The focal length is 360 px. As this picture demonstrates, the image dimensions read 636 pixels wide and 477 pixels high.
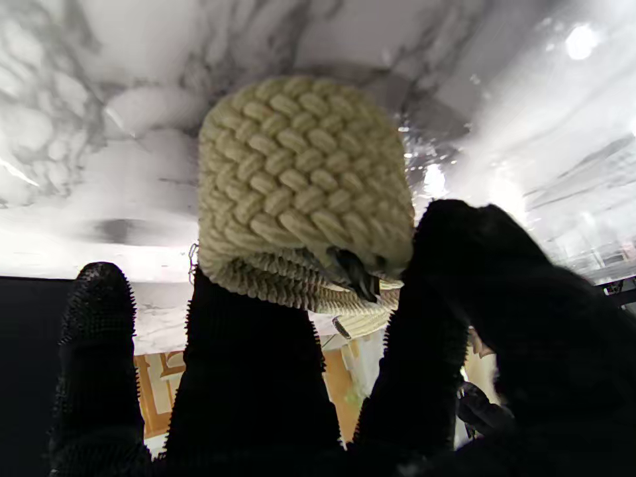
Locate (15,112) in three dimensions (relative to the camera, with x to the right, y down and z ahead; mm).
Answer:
(-61, -25, 67)

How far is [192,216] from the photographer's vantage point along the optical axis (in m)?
0.126

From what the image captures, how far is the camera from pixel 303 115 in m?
0.070

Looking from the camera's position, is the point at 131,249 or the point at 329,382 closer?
the point at 131,249

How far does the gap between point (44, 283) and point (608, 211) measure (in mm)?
313

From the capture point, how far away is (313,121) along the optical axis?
71mm

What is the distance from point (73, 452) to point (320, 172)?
3.53 inches

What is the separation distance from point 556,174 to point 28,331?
232 millimetres

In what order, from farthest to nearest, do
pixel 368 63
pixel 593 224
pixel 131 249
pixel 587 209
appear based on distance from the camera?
pixel 593 224
pixel 587 209
pixel 131 249
pixel 368 63

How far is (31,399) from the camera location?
132 millimetres

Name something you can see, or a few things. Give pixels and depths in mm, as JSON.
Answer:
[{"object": "belt", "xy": [301, 179], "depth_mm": 68}]

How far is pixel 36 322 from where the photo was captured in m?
0.142

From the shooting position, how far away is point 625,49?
9.4 centimetres

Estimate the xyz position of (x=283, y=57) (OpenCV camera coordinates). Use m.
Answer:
(-0.007, -0.035, 0.071)

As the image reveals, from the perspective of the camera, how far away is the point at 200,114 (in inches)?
3.17

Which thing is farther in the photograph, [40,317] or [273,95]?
[40,317]

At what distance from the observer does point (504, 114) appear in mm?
109

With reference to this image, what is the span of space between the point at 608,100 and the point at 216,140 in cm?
11.6
